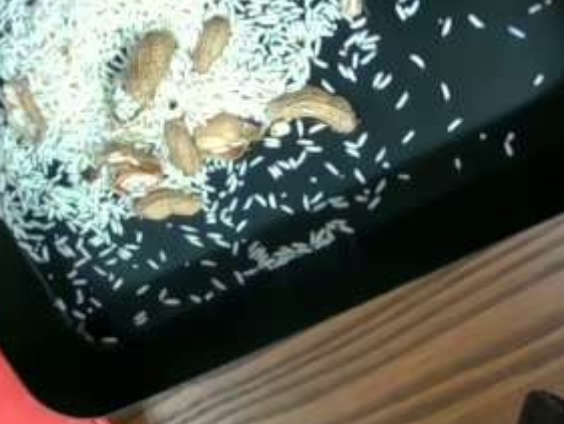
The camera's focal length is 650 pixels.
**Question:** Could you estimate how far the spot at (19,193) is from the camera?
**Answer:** Its depth is about 257 millimeters.

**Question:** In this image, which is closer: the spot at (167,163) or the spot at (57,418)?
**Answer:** It's the spot at (167,163).

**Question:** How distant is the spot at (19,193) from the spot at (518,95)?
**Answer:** Estimated: 200 millimeters.

